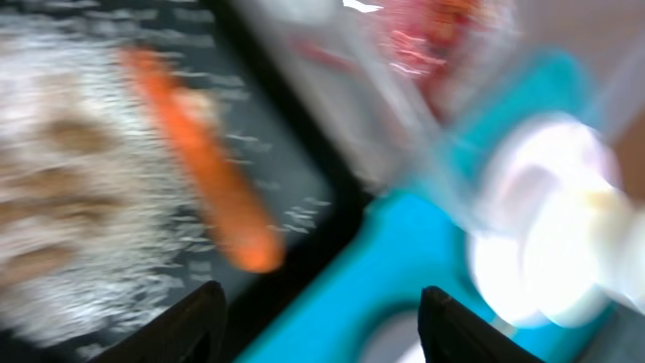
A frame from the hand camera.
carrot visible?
Yes
